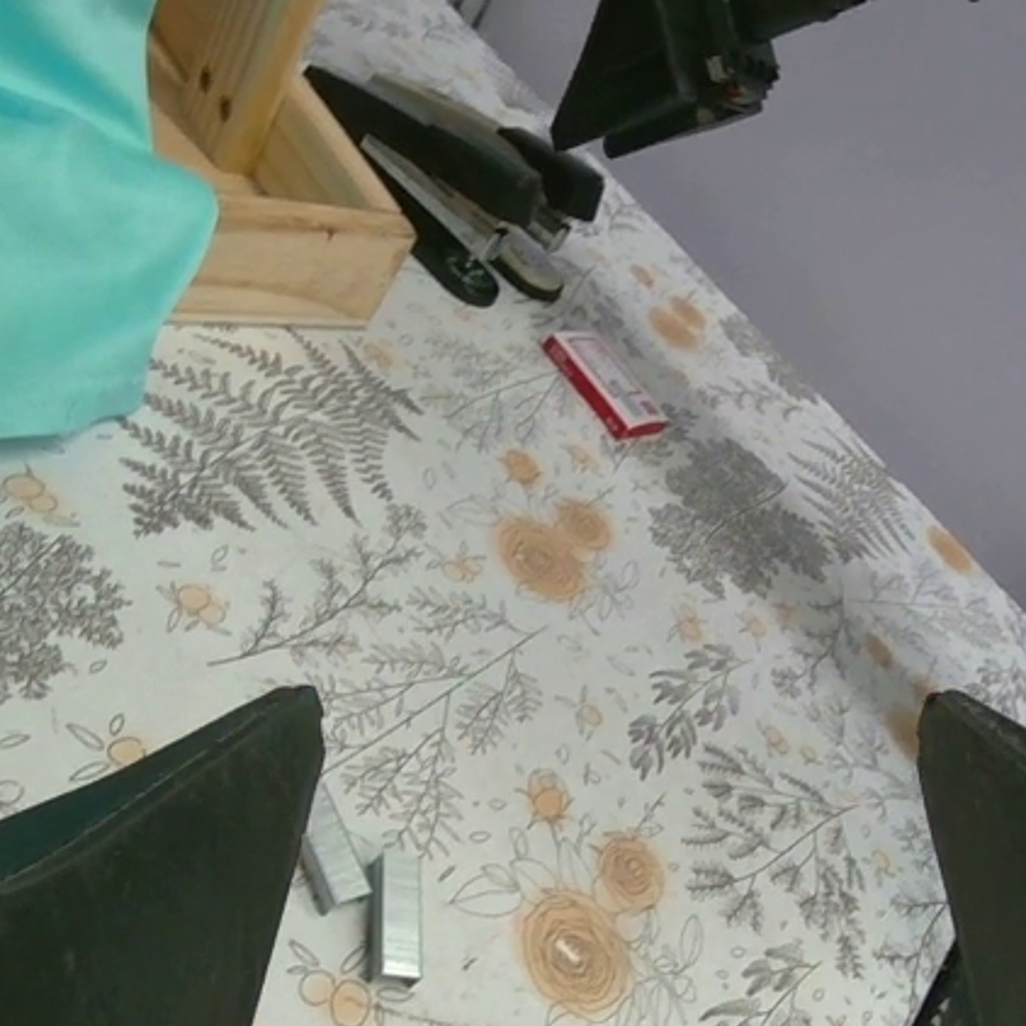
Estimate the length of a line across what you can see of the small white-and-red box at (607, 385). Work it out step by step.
Actual size ≈ 7.2 cm
Edge pixels: (565, 332), (645, 433)
Apparent size = sqrt((645 - 565)^2 + (433 - 332)^2) = 129 px
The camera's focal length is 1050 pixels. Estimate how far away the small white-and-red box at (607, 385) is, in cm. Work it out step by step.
Depth = focal length * actual size / apparent size = 1050 * 7.2 / 129 = 58.6 cm
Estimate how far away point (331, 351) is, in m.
0.452
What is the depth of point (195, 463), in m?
0.365
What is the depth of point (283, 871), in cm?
13.4
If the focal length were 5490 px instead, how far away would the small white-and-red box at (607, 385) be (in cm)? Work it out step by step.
Depth = focal length * actual size / apparent size = 5490 * 7.2 / 129 = 306.4 cm
